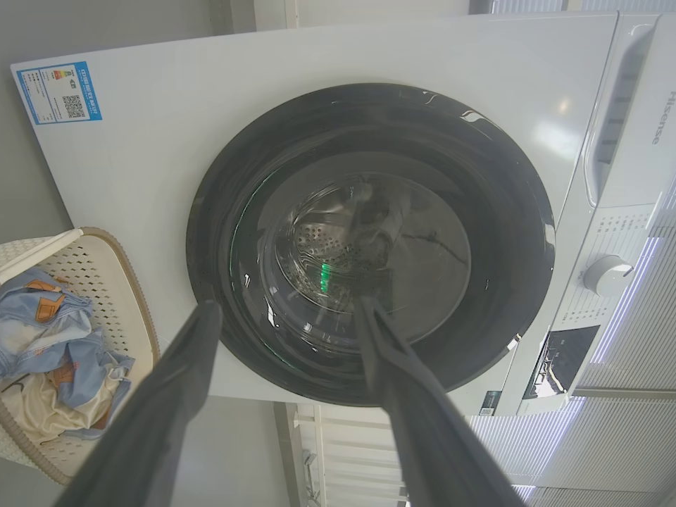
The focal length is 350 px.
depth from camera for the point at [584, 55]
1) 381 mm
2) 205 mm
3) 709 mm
1
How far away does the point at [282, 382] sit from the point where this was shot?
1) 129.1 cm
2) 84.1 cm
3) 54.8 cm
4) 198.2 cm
3
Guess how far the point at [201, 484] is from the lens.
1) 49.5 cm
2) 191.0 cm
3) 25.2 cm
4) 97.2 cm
4
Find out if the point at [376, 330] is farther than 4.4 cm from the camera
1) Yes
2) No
1
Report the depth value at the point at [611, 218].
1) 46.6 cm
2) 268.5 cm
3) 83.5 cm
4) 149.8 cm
1
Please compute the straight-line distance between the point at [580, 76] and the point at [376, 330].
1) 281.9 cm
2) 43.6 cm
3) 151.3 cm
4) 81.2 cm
2
